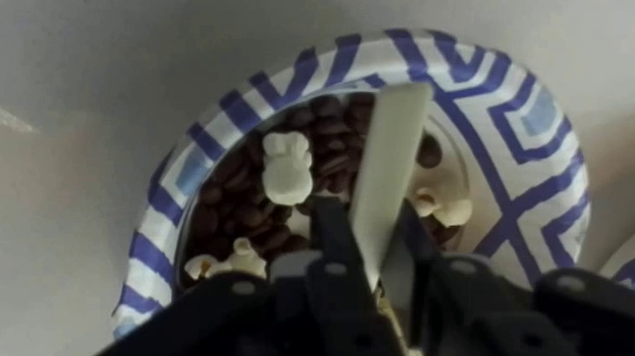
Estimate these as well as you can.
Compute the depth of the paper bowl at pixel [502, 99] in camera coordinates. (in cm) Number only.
19.4

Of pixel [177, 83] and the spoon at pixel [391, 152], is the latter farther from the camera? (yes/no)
No.

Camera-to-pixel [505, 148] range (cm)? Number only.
21.5

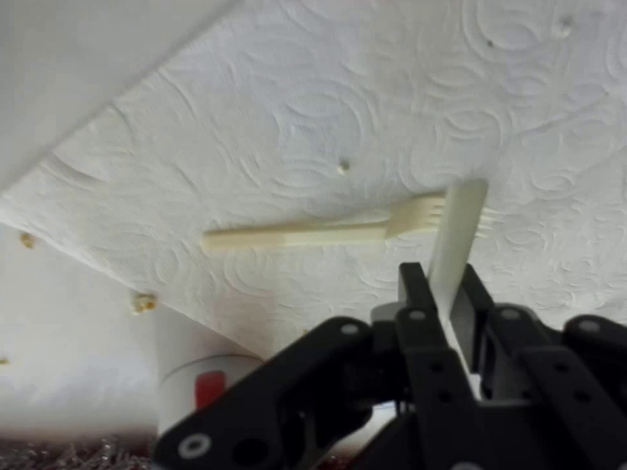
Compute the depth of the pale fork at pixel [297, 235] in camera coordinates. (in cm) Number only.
24.4

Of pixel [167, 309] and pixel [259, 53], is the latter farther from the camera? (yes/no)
No.

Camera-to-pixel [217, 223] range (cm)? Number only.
23.4

